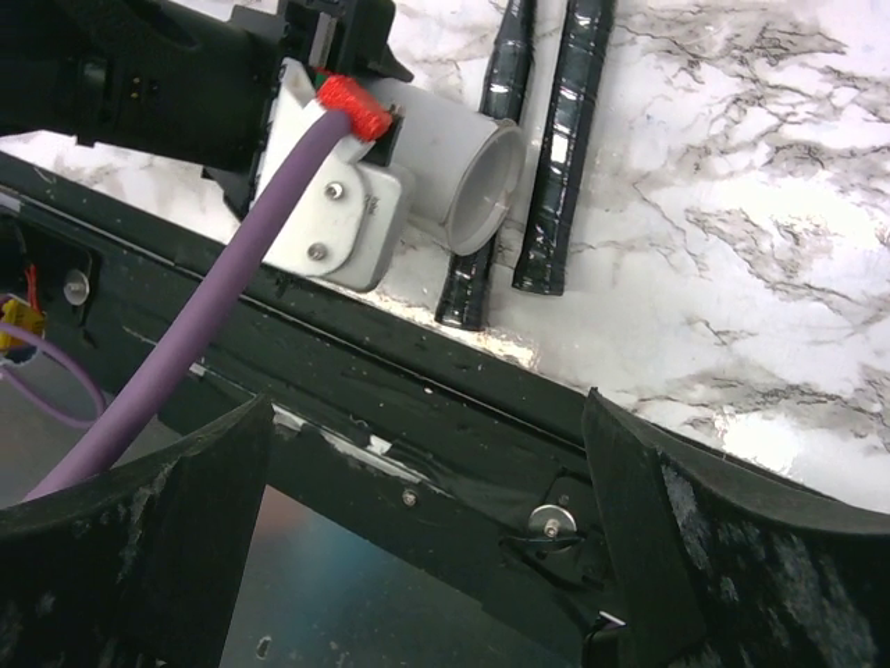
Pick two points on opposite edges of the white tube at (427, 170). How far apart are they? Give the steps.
Real size ≈ 5.5 cm
Edge pixels: (409, 221), (452, 102)
Size in pixels = √((452 - 409)² + (221 - 102)²) = 127 px
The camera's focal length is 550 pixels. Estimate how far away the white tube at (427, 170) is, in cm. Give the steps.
Distance = focal length · real size / size in pixels = 550 · 5.5 / 127 = 23.8 cm
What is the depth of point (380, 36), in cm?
20.3
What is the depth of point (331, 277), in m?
0.173
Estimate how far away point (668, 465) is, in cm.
9.4
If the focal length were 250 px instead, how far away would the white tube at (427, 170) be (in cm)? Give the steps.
Distance = focal length · real size / size in pixels = 250 · 5.5 / 127 = 10.8 cm
